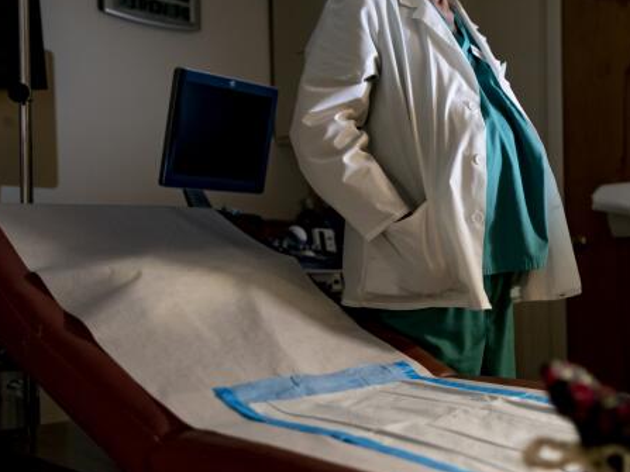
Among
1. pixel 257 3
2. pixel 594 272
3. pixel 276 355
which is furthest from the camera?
pixel 257 3

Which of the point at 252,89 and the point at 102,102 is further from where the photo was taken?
the point at 102,102

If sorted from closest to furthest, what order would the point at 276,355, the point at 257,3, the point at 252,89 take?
1. the point at 276,355
2. the point at 252,89
3. the point at 257,3

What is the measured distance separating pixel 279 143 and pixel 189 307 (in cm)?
251

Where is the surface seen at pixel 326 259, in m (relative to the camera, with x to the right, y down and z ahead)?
(0.03, 0.06, 1.86)

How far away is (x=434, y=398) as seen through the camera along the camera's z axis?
3.83 ft

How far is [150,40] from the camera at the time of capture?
341cm

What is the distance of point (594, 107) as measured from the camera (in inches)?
111

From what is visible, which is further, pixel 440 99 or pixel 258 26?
pixel 258 26

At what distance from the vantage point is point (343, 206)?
4.78ft

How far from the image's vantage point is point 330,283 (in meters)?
1.75

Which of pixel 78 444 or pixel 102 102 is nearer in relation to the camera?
pixel 78 444

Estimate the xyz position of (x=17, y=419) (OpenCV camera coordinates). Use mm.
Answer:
(-640, 398, 1847)

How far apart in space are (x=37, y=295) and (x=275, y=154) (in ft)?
8.28

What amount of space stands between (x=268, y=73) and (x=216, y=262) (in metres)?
2.44

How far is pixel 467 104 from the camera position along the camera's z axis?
1.48 metres

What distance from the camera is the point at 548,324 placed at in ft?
9.70

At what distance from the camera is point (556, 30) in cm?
293

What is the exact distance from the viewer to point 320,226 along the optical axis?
2.08m

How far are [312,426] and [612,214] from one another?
2.02 m

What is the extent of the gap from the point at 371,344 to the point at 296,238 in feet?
1.78

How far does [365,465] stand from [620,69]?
2304 millimetres

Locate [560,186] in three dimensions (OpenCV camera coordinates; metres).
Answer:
(0.92, -0.19, 2.92)
